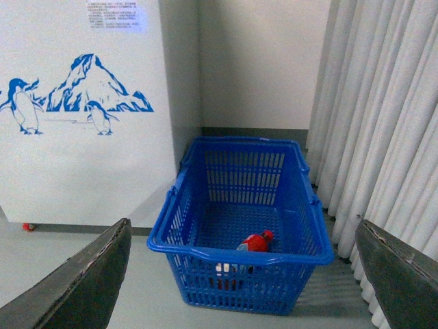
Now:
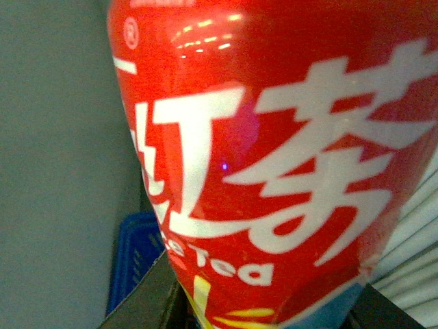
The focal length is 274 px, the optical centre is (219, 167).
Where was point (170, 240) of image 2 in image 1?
moved
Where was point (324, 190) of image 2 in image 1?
out of view
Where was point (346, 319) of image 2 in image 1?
on the gripper
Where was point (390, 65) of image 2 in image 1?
out of view
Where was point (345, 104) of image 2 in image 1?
out of view
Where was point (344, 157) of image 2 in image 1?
out of view
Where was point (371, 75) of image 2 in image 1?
out of view
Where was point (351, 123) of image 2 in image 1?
out of view
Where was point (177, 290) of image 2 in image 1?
on the gripper
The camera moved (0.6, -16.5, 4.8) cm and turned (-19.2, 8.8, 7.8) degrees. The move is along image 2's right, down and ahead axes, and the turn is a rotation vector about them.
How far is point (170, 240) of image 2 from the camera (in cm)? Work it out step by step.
Same point in image 1: it moved, so can't triangulate
Depth by eye ≈ 6.7 cm
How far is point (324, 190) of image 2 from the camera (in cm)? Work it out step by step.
Same point in image 1: out of view, so can't triangulate
Depth by eye ≈ 5.2 cm
